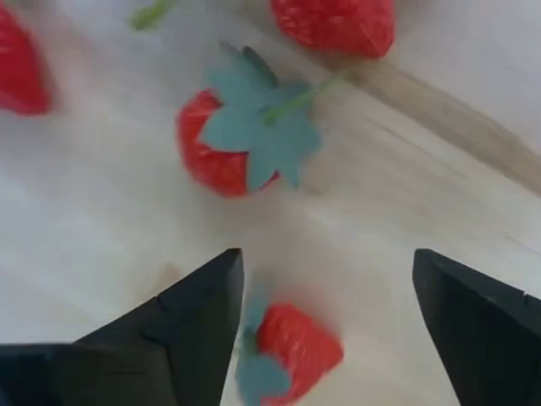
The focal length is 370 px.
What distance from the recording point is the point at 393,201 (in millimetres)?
116

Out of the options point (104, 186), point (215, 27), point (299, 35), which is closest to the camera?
point (299, 35)

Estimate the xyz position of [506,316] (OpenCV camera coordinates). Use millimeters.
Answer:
(43, 21, 63)

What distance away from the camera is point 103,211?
0.141 metres

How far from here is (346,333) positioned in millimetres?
135

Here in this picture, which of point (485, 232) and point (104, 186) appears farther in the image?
point (104, 186)

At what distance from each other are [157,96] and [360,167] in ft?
0.227

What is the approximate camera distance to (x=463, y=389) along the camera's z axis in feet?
0.256

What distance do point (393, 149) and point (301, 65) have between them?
1.49 inches

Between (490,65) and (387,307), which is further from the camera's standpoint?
(387,307)

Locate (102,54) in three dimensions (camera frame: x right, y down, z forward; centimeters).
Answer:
(-5.3, -4.7, 12.1)

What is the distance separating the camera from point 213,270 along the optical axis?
0.090 m

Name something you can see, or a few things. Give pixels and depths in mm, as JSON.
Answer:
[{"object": "small strawberry", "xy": [287, 352], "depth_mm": 118}, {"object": "green leafy cap", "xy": [240, 142], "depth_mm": 104}]

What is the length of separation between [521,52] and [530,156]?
0.098 ft

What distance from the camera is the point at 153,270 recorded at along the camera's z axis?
0.474ft

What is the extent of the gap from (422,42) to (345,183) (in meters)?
0.047

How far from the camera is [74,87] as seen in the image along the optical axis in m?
0.127

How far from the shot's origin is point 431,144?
0.108 m
